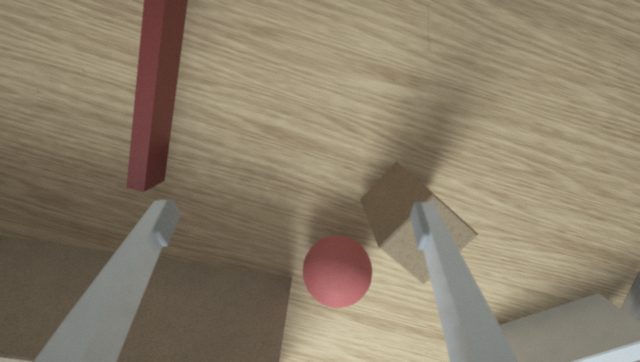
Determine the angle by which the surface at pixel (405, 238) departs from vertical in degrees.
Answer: 90
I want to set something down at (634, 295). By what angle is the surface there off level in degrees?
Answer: 90
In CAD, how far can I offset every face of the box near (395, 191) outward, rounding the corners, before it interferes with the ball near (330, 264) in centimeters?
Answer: 2
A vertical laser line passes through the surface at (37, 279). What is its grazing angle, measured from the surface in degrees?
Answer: 0
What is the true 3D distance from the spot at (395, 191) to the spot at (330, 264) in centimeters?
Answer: 5
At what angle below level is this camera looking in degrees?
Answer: 75
